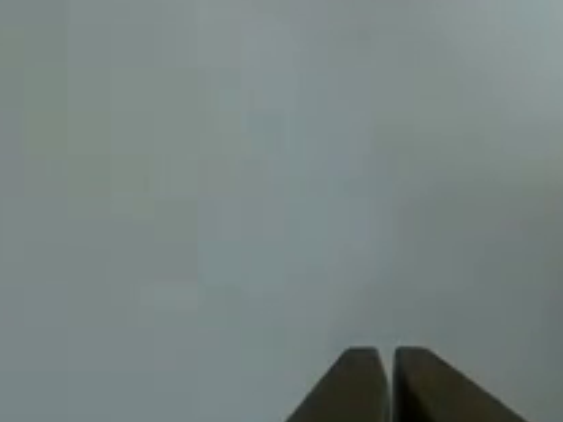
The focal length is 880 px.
**Question:** Which one is deeper in the image, the point at (447, 117) or the point at (342, 304)?
**Answer:** the point at (447, 117)

**Question:** What's the distance between the point at (182, 93) and the point at (104, 123)? Give it in cm.
**Answer:** 3.8cm

**Question:** What's the camera depth reading for the point at (350, 120)? Give it in cm.
**Answer:** 39.1cm

**Question:** How far is the point at (556, 190) from where the picture was taken? Give it in cm.
**Answer:** 38.8cm

**Question:** Distance, the point at (350, 120) to the point at (507, 117)? Give it in cm.
**Answer:** 7.9cm

**Question:** The point at (104, 123) is how far from the camera? Give it in cm.
**Answer:** 36.2cm

**Question:** Judge whether the point at (182, 93) lies more than 50cm away from the camera.
**Answer:** no

**Question:** How far is the point at (342, 304) from the point at (556, 190)? Give it in cm.
**Answer:** 12.4cm

